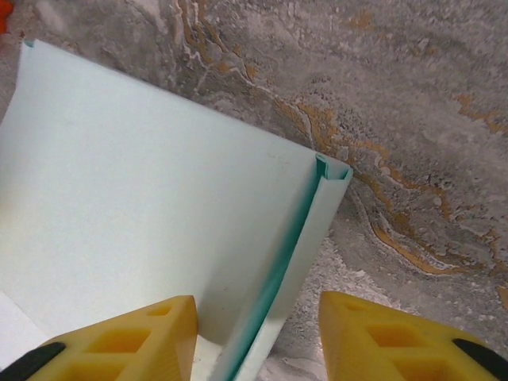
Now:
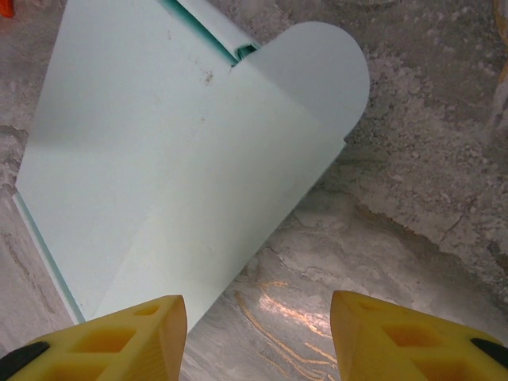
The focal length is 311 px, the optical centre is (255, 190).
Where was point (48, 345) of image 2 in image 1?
on the gripper
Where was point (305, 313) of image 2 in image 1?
out of view
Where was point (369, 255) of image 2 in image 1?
out of view
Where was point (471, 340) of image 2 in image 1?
on the gripper
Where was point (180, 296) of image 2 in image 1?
on the gripper
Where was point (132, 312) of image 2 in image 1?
on the gripper
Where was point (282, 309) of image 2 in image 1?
out of view
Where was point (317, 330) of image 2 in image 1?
out of view
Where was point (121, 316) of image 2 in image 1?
on the gripper
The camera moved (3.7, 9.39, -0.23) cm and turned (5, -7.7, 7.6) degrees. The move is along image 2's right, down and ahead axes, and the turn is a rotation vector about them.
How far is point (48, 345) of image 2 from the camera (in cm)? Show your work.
Same point in image 1: it moves with the camera, so can't triangulate
Depth ≈ 6.4 cm
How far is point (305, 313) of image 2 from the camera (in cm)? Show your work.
Same point in image 1: out of view, so can't triangulate
Depth ≈ 13.0 cm
